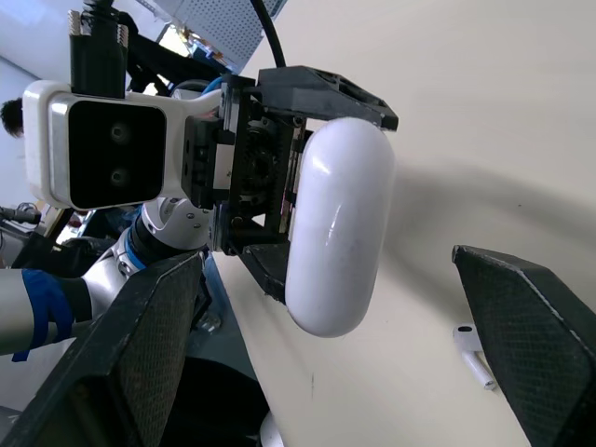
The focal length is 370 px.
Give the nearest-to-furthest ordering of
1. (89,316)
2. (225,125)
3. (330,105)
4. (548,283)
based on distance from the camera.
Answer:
(548,283), (330,105), (225,125), (89,316)

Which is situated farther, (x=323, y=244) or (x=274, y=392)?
(x=274, y=392)

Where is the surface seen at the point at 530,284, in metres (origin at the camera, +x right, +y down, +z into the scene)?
(0.045, 0.012, 0.070)

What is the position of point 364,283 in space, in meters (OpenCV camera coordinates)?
(0.015, 0.014, 0.085)

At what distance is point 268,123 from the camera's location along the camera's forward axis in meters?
0.16

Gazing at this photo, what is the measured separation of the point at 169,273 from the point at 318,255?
33 mm

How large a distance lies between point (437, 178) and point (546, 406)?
0.19 metres

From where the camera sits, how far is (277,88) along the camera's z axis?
0.14 metres

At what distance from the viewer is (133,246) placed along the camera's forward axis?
299 millimetres

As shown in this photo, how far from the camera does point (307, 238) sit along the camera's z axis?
82 millimetres

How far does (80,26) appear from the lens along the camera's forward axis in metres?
0.13

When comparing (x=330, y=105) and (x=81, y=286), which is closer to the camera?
(x=330, y=105)

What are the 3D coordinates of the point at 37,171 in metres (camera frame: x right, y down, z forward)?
(-0.099, -0.020, 0.137)

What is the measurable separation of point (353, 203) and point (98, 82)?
0.12m

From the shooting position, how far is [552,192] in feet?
0.61

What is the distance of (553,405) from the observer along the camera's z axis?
0.06 m

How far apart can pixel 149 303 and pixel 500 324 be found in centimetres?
7.4

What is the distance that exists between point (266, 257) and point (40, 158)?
0.302ft

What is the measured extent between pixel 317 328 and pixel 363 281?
1.6cm

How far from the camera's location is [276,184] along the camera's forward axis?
0.552ft

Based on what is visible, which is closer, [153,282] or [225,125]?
[153,282]

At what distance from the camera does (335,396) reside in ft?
0.76

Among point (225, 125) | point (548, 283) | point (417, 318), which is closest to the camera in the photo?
point (548, 283)
